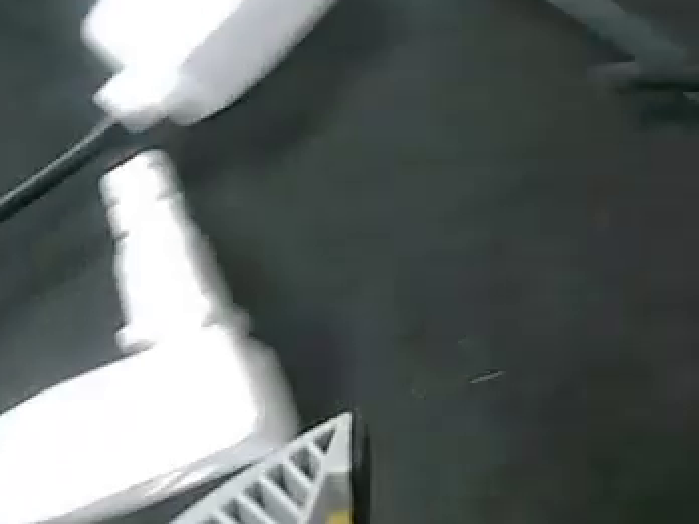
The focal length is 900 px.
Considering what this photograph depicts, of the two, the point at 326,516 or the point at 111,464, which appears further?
the point at 111,464

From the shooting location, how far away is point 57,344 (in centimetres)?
20.1

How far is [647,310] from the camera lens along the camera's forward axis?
6.99 inches

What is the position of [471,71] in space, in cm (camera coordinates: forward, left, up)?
(19.6, -2.6, 4.1)

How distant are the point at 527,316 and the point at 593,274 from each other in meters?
0.016

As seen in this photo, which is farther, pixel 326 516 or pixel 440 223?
pixel 440 223

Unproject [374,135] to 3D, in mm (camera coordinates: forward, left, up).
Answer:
(197, -5, 27)

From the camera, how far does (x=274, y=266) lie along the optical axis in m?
0.194

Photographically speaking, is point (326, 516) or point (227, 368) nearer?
point (326, 516)

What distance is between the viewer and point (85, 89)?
212mm

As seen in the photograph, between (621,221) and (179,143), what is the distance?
9.7 centimetres

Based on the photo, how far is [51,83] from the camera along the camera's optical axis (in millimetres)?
214

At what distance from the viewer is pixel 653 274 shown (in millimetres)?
179

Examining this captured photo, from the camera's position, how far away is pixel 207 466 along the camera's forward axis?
0.171m

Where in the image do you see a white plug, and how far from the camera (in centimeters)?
(127, 426), 16.4 centimeters

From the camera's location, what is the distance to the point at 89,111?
21.1 cm

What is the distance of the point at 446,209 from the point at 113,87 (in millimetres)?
71

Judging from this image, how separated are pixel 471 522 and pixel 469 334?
37 mm
